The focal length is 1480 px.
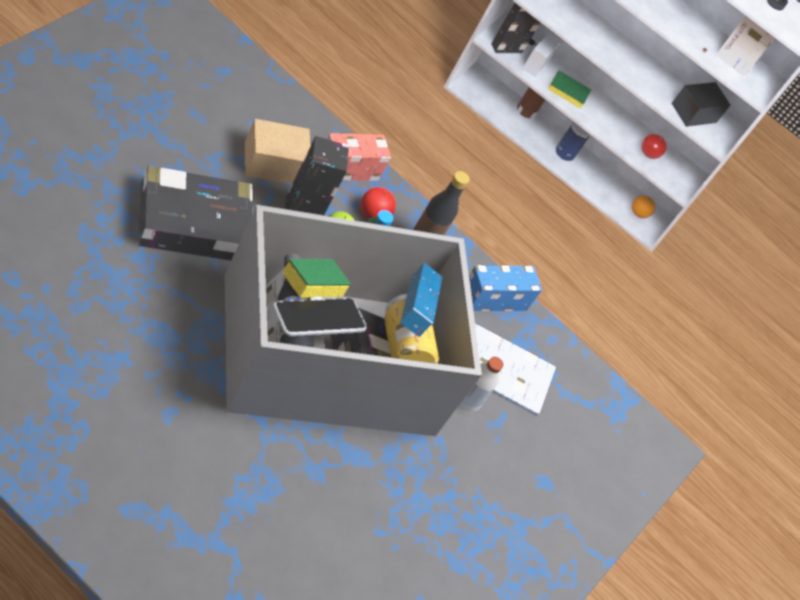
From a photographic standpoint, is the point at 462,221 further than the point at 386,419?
Yes

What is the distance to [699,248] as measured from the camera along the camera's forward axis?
445.2cm

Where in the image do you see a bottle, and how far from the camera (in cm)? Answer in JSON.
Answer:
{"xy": [443, 207], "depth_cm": 287.4}

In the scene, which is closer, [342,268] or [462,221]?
[342,268]

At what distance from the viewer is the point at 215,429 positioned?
2.595 meters

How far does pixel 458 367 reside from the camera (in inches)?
101.60

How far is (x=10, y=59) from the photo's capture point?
290.7 centimetres

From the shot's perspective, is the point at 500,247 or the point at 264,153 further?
the point at 500,247

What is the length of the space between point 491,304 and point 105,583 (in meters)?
0.989

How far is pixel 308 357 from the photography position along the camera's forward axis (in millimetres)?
2497

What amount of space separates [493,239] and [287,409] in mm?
1646

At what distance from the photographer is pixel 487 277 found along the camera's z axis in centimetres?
292.3

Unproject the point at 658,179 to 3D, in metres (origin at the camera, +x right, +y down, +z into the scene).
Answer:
(0.740, -0.345, 4.230)

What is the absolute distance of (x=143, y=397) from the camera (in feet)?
8.464

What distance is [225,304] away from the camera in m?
2.752

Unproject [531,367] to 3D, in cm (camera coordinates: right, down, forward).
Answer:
(26.0, 13.3, 291.8)

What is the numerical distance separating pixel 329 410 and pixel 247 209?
446 mm

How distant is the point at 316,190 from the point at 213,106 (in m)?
0.347
